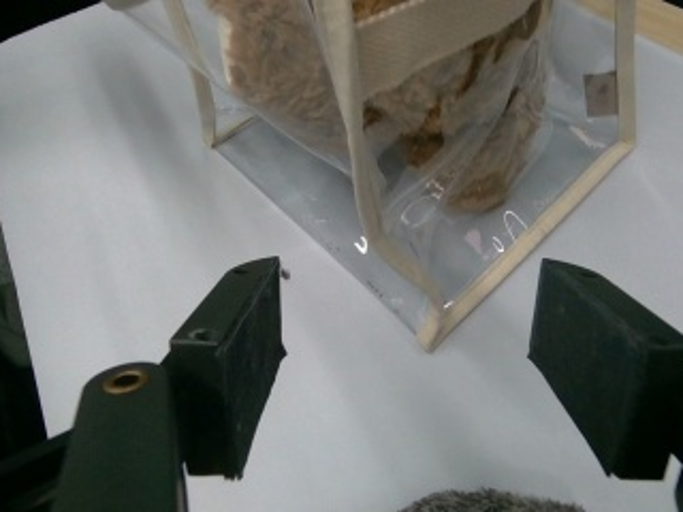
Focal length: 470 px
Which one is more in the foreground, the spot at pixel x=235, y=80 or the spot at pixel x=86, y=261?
spot at pixel x=235, y=80
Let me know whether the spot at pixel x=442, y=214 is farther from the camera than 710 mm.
No.
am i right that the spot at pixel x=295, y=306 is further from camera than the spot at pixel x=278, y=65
Yes.
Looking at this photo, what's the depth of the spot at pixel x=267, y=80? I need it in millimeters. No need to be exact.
217
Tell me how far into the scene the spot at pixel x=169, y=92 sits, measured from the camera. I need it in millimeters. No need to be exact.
431
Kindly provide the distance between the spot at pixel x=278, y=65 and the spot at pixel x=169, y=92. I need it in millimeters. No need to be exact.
262
